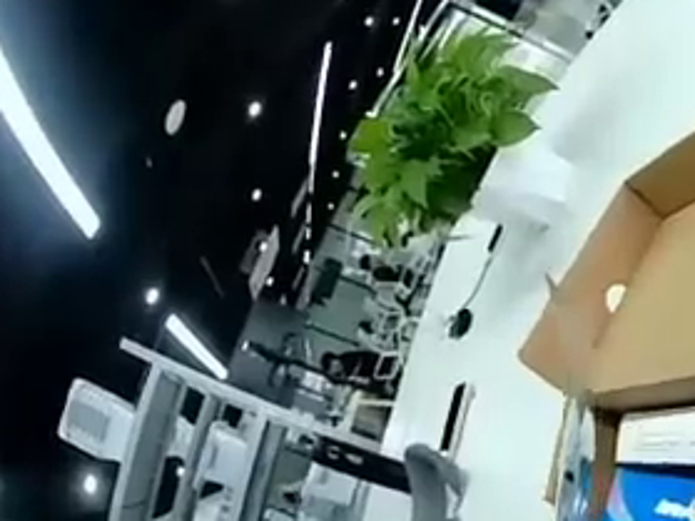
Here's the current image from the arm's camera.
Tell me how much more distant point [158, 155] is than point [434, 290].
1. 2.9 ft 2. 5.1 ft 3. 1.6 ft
2

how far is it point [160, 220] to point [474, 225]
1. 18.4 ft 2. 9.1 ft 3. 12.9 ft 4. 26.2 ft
2

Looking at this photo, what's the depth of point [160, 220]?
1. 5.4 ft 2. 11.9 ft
2

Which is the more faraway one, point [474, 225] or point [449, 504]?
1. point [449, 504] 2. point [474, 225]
2

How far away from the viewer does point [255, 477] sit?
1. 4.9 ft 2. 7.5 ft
2

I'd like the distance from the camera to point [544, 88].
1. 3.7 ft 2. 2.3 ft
2

